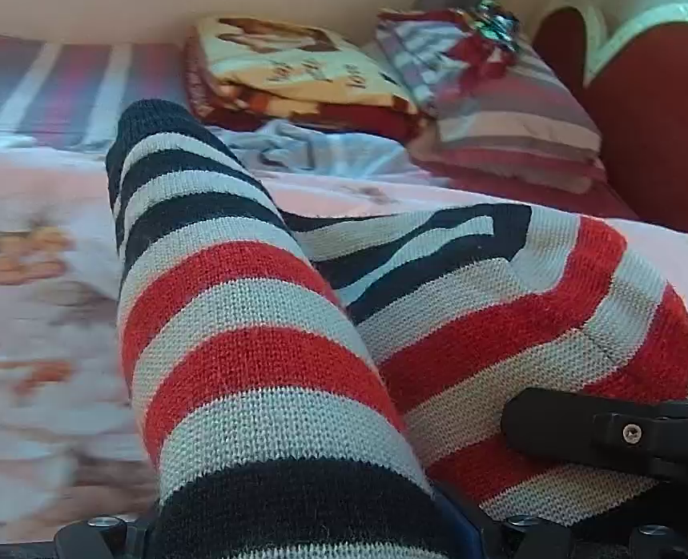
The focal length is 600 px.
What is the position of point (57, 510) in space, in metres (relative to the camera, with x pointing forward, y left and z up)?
(0.220, 0.122, -0.096)

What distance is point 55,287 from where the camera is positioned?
0.326m

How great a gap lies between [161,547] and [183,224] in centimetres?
10.1

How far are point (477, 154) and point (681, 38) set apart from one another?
0.714 metres

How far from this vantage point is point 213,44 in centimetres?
139.5

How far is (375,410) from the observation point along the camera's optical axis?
12.7 centimetres

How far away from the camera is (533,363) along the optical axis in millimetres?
175

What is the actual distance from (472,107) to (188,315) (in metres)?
1.284

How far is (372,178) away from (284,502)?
0.926 meters

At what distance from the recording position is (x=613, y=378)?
0.554ft

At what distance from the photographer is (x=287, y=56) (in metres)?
1.386

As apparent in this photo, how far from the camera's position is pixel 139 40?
5.326ft

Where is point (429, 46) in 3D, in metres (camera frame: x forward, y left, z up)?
(1.473, -0.226, 0.614)

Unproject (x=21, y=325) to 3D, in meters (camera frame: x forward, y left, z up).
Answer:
(0.296, 0.178, -0.022)

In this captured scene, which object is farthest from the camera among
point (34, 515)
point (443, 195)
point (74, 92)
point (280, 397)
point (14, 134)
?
point (74, 92)

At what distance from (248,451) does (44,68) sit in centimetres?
155.3

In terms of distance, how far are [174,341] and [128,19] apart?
1744 mm

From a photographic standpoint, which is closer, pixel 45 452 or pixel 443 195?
pixel 45 452

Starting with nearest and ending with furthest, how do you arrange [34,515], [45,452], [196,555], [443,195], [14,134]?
[196,555], [34,515], [45,452], [443,195], [14,134]

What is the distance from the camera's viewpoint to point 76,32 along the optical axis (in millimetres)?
1540

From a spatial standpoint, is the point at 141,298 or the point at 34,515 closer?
the point at 141,298

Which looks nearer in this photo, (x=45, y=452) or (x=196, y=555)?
(x=196, y=555)

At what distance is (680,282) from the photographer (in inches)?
22.95
